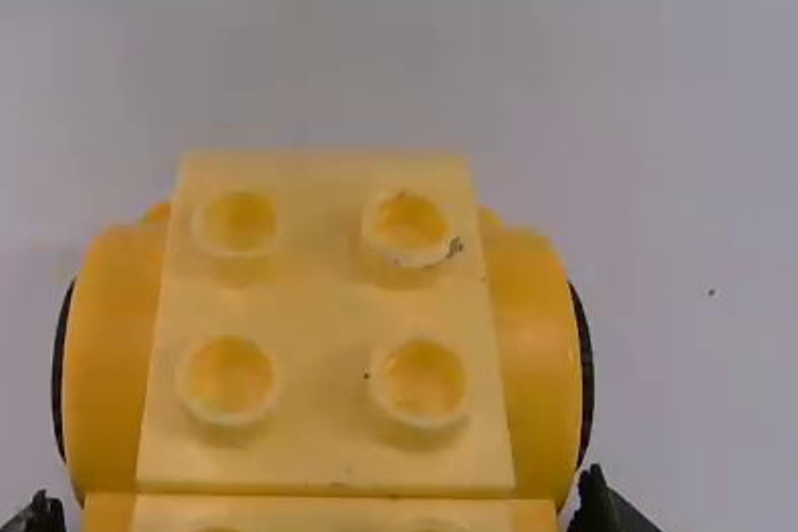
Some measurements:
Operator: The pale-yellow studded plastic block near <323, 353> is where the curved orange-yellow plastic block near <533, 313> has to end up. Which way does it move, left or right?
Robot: left
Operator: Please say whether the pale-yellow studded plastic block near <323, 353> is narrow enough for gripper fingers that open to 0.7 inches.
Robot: no
